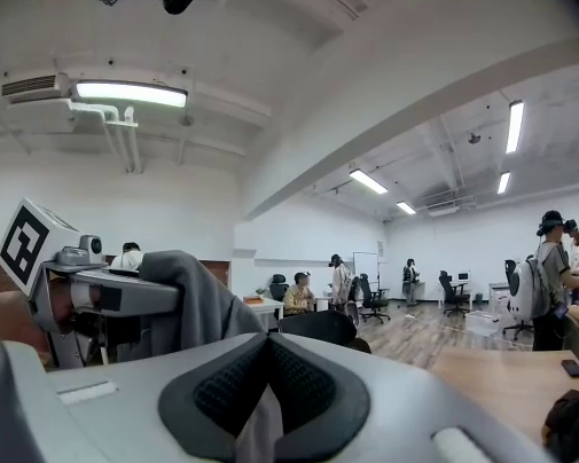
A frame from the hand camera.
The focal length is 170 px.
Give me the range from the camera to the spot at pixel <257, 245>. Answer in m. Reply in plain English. The depth is 3.39 meters.
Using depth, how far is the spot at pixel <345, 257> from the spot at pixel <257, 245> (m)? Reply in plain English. Around 2.73 meters.
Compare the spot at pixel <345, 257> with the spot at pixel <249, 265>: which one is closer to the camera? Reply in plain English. Looks like the spot at pixel <249, 265>.
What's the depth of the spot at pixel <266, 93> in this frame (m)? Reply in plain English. Close to 1.99 meters.
